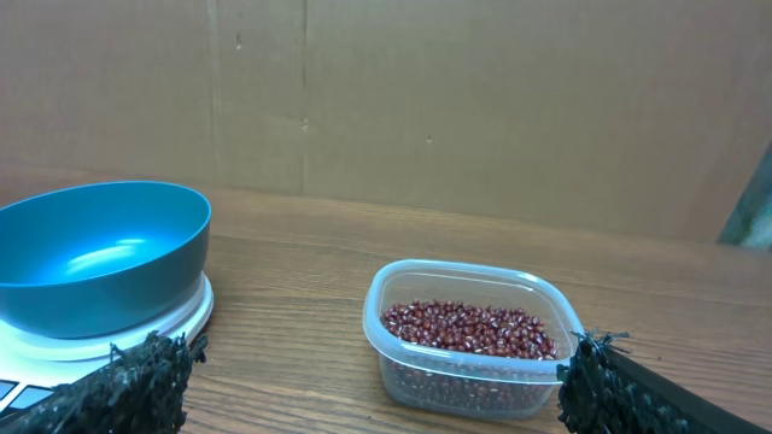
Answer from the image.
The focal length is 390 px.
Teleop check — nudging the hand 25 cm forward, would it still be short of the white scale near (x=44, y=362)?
No.
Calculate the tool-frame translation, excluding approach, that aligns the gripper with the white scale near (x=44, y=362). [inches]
left 10, then down 5
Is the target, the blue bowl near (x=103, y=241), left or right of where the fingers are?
left
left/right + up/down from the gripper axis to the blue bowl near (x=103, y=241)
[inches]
left 11, then down 4
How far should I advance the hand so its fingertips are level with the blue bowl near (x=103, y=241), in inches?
10
